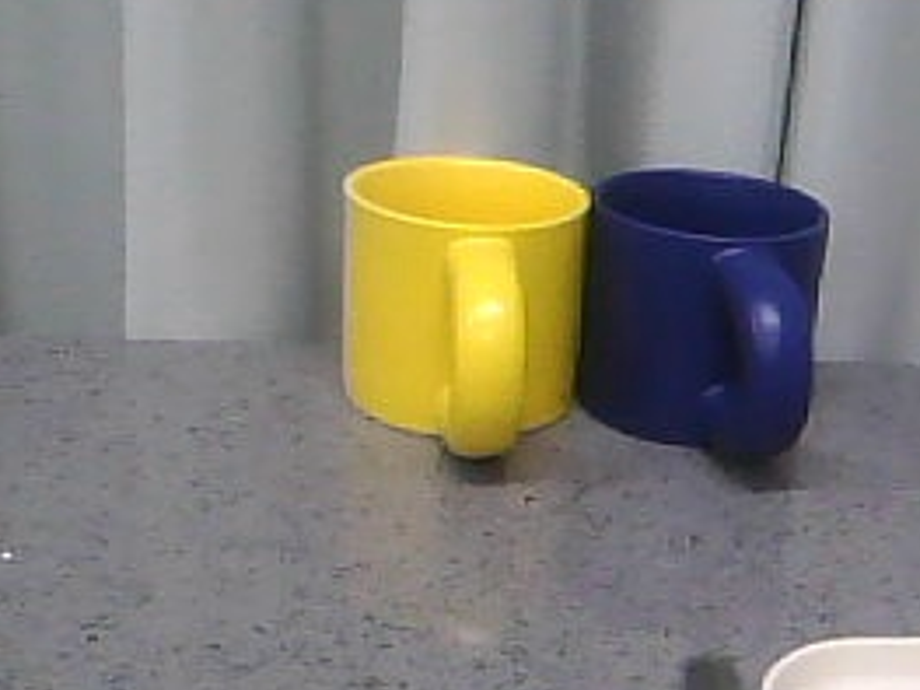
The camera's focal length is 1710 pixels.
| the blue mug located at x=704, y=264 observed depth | 590 mm. |
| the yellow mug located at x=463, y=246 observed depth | 576 mm. |
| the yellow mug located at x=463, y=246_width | 84 mm. |
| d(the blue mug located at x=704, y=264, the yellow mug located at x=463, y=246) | 83 mm. |
